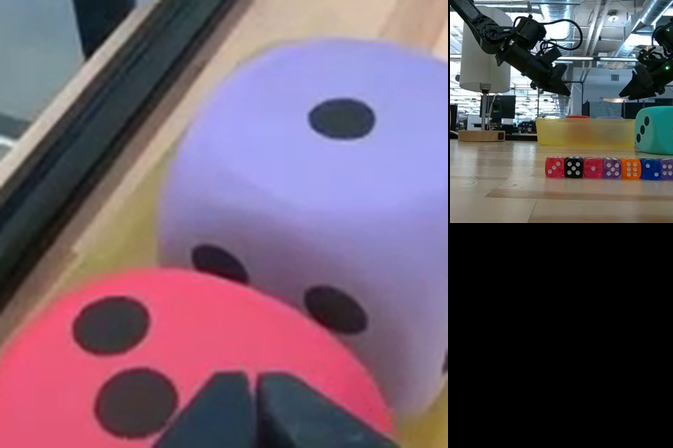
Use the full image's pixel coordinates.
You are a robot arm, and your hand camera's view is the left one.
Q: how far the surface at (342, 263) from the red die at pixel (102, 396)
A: The distance is about 6.8 cm.
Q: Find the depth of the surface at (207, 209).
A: The surface at (207, 209) sits about 23.3 cm away.
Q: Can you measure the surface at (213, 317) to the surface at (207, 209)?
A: ~4.4 cm
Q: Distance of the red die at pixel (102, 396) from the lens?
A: 18.3 cm.
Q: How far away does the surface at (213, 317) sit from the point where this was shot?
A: I'd estimate 19.5 cm.
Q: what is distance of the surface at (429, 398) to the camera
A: It's 25.4 cm away.
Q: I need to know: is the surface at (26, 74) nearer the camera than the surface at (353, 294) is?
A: no
